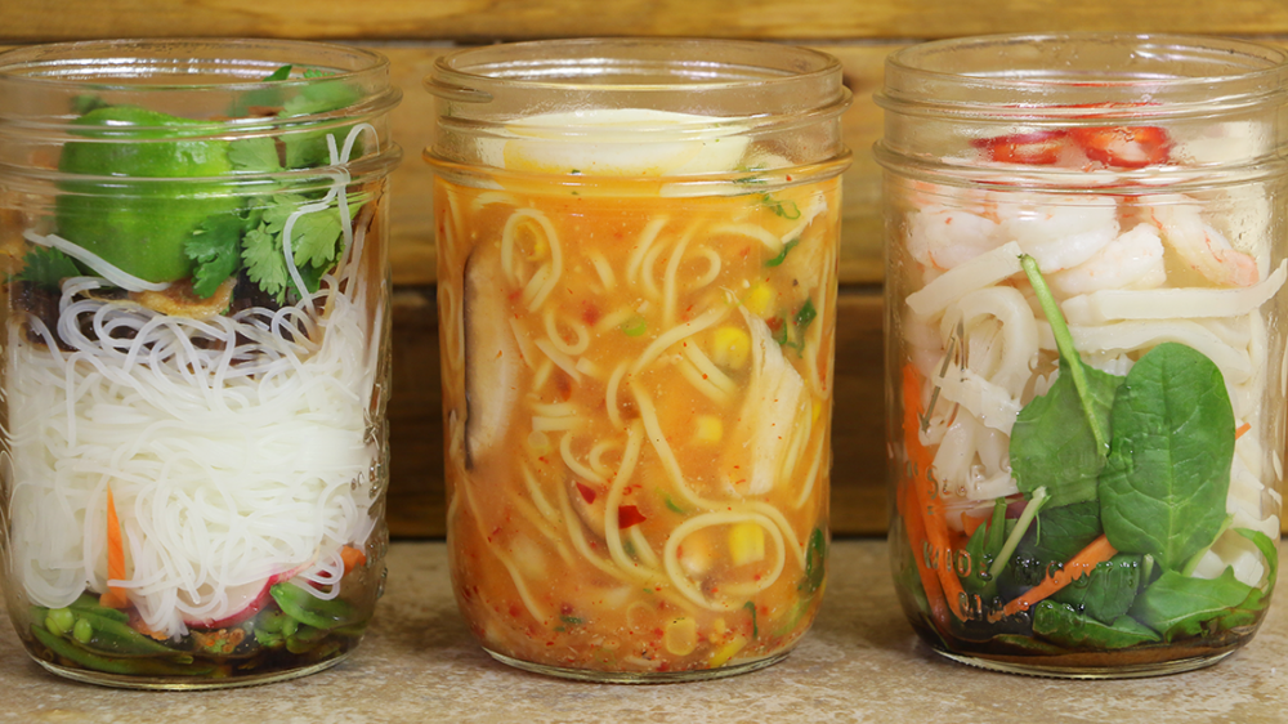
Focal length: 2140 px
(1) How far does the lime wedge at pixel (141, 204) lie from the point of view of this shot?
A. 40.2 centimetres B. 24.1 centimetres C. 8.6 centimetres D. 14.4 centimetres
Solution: A
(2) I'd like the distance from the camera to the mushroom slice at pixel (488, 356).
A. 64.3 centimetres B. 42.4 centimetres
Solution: B
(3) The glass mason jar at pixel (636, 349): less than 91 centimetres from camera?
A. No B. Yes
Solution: B
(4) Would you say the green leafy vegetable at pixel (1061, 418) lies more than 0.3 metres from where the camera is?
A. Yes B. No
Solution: A
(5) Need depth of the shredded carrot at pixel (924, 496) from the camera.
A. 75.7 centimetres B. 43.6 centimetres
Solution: B
